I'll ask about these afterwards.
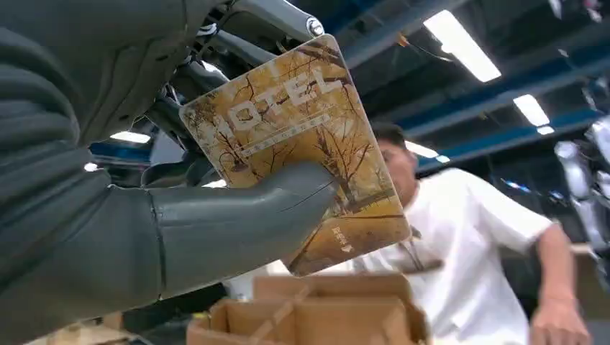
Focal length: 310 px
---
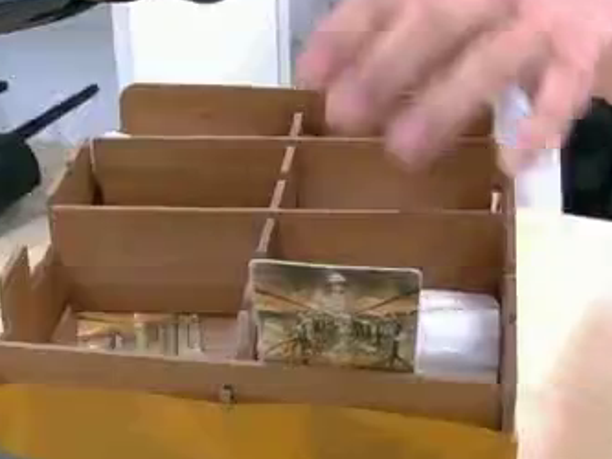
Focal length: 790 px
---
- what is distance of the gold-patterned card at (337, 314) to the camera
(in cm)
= 27.9
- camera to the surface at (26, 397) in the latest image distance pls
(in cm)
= 28.5
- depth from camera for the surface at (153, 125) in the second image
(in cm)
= 40.8
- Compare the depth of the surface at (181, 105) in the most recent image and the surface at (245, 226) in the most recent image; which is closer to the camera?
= surface at (245, 226) in the most recent image
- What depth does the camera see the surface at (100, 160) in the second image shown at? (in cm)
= 39.1
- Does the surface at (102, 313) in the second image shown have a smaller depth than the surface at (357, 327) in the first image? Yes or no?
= no
